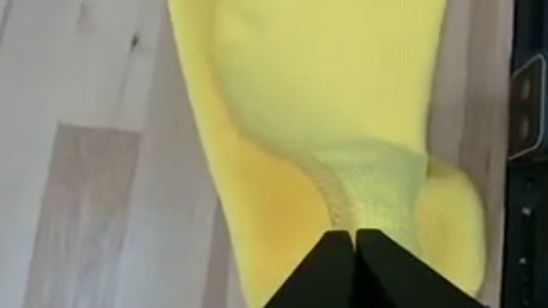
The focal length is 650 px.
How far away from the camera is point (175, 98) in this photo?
34.0 cm

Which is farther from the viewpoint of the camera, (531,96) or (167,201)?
(167,201)

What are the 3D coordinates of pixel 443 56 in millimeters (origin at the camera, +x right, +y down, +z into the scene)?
(88, -51, 332)

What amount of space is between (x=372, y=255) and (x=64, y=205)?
26.9 centimetres

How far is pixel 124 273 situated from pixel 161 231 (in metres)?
0.03

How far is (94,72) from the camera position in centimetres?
34.7

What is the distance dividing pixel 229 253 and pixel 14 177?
120mm

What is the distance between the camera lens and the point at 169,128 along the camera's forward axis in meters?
0.34

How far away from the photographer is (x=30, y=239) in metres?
0.33

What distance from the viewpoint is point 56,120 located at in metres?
0.34

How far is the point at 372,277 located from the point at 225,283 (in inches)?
9.40

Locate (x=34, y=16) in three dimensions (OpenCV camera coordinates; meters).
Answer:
(-0.132, -0.076, 0.356)

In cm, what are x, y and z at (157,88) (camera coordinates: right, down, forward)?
(-6.1, -3.5, 34.2)

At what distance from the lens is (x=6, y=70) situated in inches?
13.81

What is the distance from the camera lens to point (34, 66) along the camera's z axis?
35.0cm

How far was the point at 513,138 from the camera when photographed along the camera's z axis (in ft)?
1.02

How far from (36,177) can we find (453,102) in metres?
0.22

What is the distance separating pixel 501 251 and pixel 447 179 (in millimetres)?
44

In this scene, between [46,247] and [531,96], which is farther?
[46,247]

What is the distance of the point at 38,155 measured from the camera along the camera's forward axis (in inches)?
13.36
